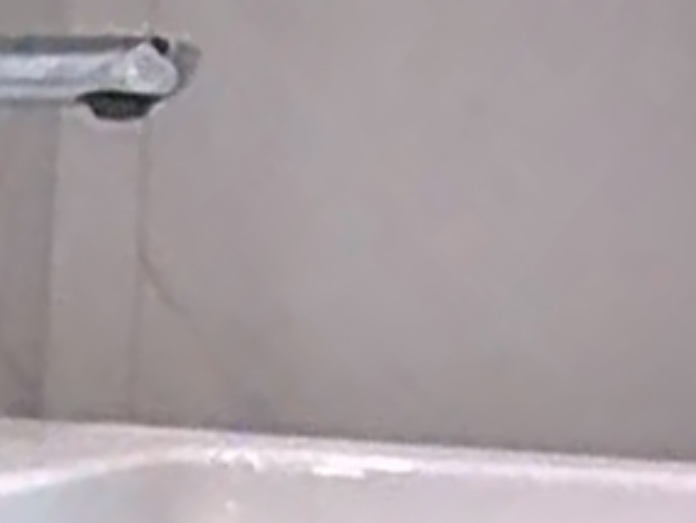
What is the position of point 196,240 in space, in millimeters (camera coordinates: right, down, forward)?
(-72, -10, 933)

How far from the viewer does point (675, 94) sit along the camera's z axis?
0.90 m

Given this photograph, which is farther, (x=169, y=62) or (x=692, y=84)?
(x=692, y=84)

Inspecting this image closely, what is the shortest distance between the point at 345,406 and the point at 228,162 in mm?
128

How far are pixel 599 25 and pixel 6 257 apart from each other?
29.1 cm

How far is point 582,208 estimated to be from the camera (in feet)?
3.01

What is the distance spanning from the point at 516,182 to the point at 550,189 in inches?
0.66

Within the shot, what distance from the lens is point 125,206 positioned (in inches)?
36.48

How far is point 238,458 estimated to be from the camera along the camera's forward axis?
0.73 meters

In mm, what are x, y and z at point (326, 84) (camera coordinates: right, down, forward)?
(-10, -84, 928)

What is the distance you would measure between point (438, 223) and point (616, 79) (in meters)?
0.11

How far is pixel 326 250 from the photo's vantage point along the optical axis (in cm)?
94.0

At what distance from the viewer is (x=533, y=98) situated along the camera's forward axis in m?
0.92

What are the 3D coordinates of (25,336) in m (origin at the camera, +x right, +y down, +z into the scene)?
(-0.147, 0.034, 0.899)

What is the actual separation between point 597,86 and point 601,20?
31mm

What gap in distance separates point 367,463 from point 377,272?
0.705 ft

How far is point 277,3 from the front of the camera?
0.93m

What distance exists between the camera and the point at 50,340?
91.4 cm

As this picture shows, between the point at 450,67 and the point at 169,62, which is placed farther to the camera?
the point at 450,67

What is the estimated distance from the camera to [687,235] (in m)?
0.90
